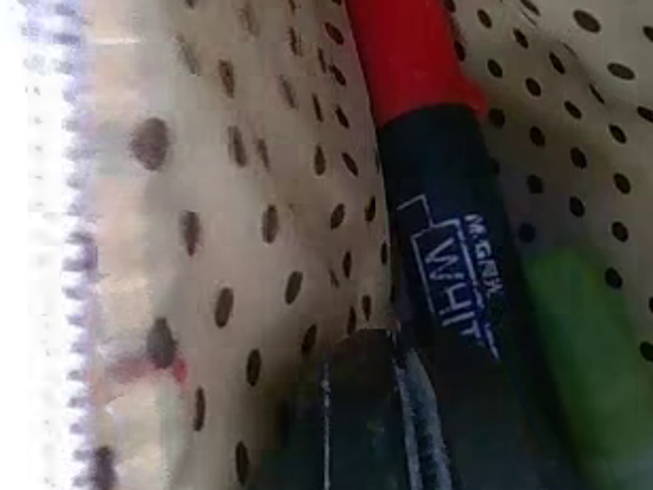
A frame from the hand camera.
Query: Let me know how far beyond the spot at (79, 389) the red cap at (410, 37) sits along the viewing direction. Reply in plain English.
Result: Seen from the camera, the red cap at (410, 37) lies further off than the spot at (79, 389) by about 5.9 cm.
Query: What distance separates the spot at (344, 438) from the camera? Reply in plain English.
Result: The spot at (344, 438) sits 6.7 cm from the camera.
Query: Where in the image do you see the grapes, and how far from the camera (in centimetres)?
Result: I can't spot any grapes.
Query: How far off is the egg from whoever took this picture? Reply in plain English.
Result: I can't tell, because I don't see any egg.
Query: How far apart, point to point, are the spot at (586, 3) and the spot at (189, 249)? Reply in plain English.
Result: The distance of the spot at (586, 3) from the spot at (189, 249) is about 5.4 cm.
